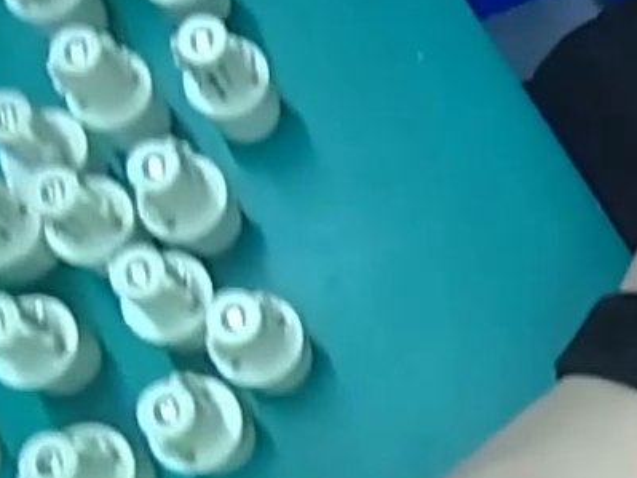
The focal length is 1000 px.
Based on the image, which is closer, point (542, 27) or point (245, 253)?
point (245, 253)

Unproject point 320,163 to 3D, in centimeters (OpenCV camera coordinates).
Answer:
(0.1, -2.3, 31.3)

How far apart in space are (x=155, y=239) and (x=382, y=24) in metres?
0.099

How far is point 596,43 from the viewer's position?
50.2 cm

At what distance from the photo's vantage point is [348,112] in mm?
316

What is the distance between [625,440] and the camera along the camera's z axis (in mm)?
183

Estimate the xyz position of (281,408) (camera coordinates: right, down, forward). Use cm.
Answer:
(-1.0, 4.7, 28.5)

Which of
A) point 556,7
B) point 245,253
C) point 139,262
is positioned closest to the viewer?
point 139,262

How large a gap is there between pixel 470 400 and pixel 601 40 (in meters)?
0.286

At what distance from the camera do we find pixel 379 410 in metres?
0.281

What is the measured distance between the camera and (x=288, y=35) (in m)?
0.328

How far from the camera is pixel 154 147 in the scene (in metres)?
0.271

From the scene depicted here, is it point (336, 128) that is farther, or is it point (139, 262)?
point (336, 128)

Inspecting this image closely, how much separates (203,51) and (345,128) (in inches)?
2.08

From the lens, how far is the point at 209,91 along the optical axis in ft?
0.960

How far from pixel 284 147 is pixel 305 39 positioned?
3.7cm

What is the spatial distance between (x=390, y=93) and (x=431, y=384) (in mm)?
92

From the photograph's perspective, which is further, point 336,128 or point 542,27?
point 542,27

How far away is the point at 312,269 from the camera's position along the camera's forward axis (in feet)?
0.978

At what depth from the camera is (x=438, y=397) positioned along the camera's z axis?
0.280 meters

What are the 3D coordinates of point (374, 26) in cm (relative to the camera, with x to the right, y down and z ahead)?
(1.8, -6.6, 32.2)

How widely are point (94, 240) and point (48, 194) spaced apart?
20 millimetres

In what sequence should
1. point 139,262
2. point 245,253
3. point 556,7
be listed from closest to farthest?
point 139,262, point 245,253, point 556,7
